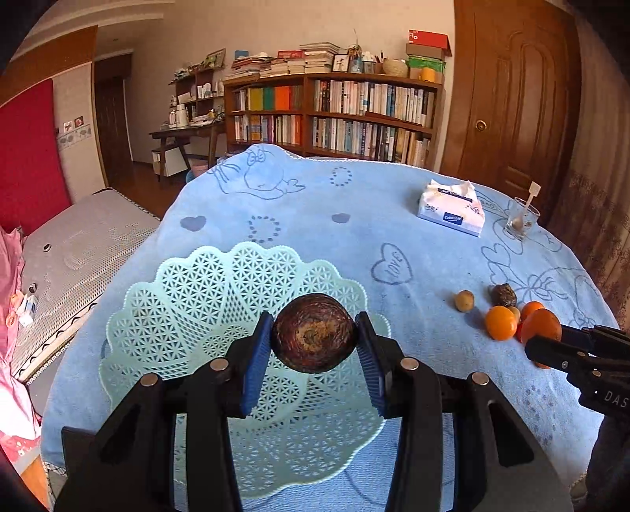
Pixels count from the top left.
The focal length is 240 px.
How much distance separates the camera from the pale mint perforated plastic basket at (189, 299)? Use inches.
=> Approximately 8.2 inches
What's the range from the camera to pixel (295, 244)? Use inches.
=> Approximately 12.9 inches
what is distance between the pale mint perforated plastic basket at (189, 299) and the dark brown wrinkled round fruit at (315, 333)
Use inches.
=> Approximately 6.2 inches
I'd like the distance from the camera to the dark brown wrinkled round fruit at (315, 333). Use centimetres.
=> Approximately 10.6 centimetres
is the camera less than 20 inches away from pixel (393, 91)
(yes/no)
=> No
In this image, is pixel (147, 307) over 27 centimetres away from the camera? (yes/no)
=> No
